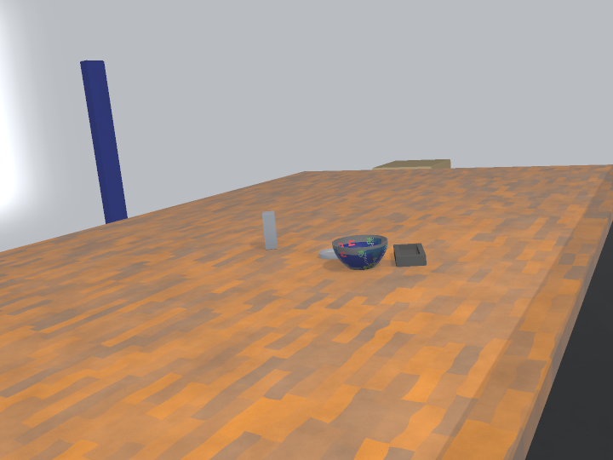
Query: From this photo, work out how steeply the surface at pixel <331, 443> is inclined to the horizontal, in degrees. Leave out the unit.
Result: 0
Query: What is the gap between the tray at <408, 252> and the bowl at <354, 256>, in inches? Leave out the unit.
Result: 0.6
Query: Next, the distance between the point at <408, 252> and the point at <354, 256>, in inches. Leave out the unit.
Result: 4.5
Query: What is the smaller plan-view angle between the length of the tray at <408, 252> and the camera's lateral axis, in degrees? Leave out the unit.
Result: 84
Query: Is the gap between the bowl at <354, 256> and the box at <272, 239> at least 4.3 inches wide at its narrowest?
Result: yes
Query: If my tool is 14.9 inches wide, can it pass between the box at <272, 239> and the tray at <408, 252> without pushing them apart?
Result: no
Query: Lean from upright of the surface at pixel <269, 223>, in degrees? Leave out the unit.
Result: 0
